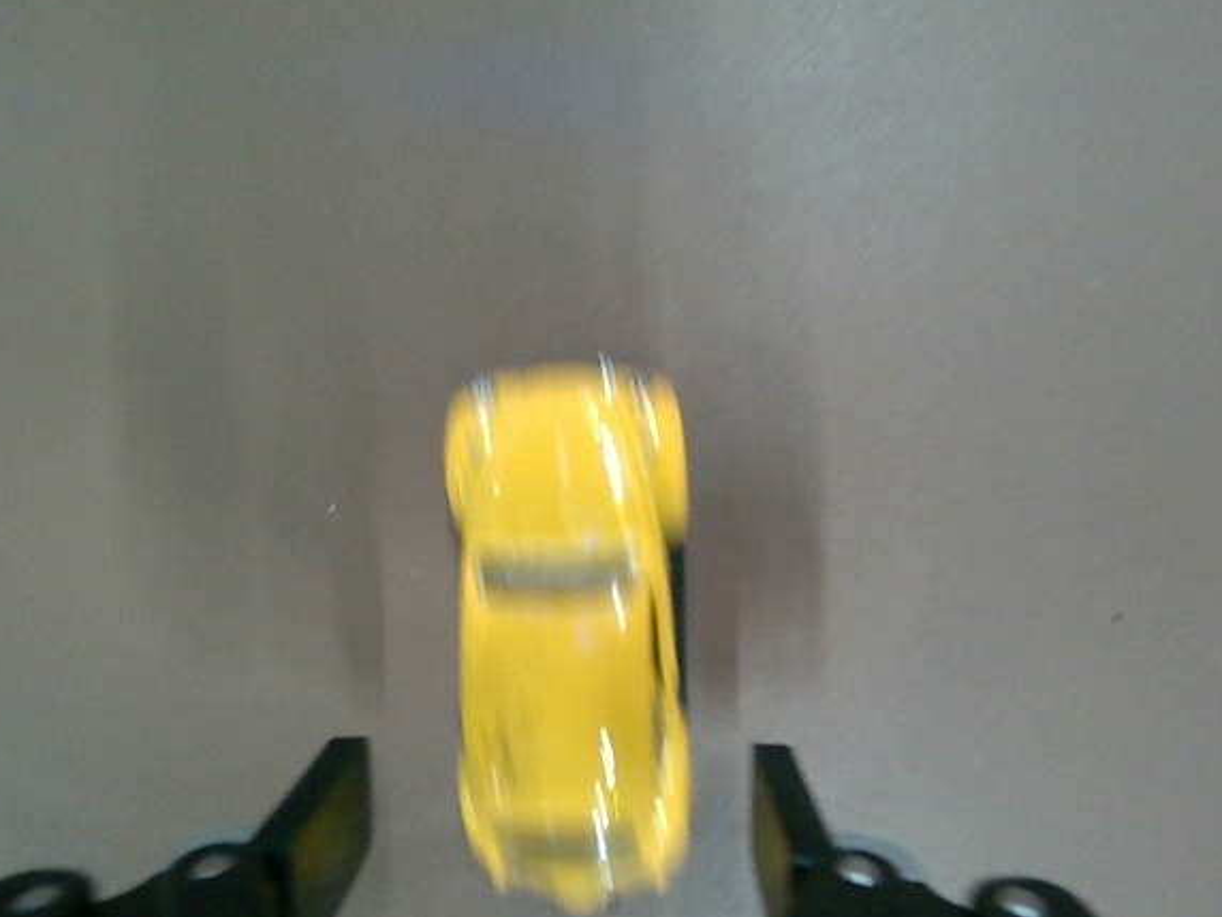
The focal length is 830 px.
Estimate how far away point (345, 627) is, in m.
0.179
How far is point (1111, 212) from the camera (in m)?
0.167
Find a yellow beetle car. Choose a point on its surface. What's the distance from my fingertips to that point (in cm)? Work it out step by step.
Where the fingertips would meet: at (566, 774), depth ≈ 16.4 cm
Yellow beetle car: at (565, 458), depth ≈ 13.0 cm
Ahead = object depth − fingertip depth = 13.0 − 16.4 = -3.4 cm
Right of the fingertips ≈ 0.2 cm
Down from the fingertips ≈ -6.2 cm
Distance = √(ahead² + right² + down²) = √((-3.4)² + 0.2² + (-6.2)²) = 7.1 cm
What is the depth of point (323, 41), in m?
0.174
